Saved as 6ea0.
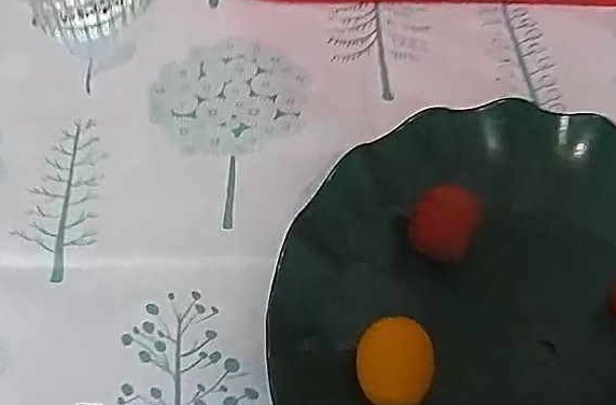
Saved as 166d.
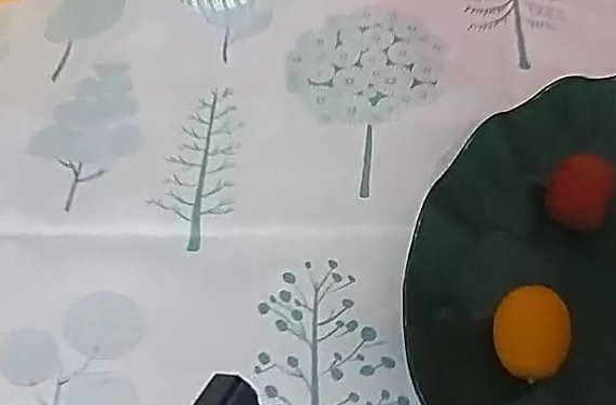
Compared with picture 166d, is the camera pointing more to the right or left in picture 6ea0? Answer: right
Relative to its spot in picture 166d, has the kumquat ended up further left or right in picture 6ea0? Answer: left
